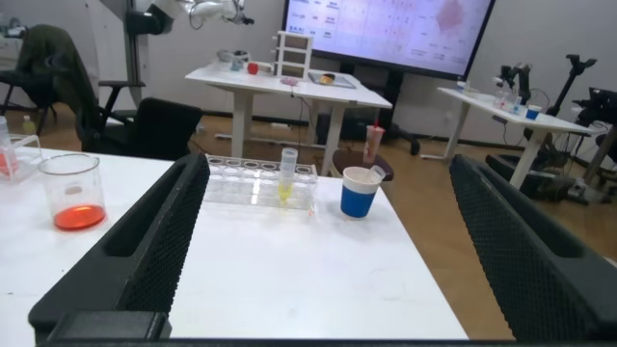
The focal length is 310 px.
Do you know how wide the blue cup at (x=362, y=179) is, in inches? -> 2.7
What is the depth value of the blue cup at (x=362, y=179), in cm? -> 66.2
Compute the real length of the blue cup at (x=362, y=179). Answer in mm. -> 103
